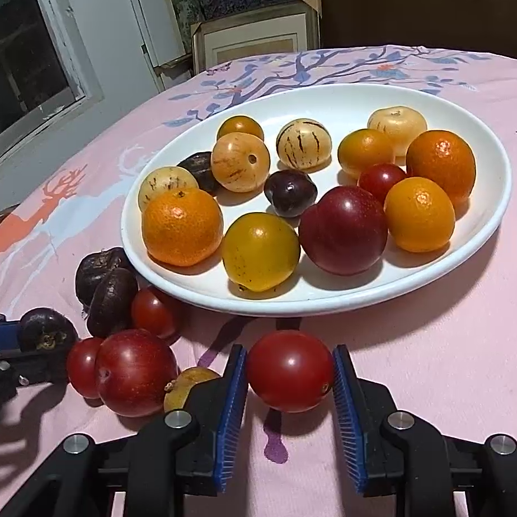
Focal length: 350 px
Does the red tomato seen at (290, 370) fit in 1 cm of space side to side?
A: No
B: Yes
A
Identify whichever of the white plate seen at (343, 107) and the red tomato seen at (290, 370) lies farther from the camera.
A: the white plate
B: the red tomato
A
Guess how far the yellowish fruit seen at (178, 388) is from the lens.
A: 24.5 cm
B: 6.5 cm
C: 12.6 cm
C
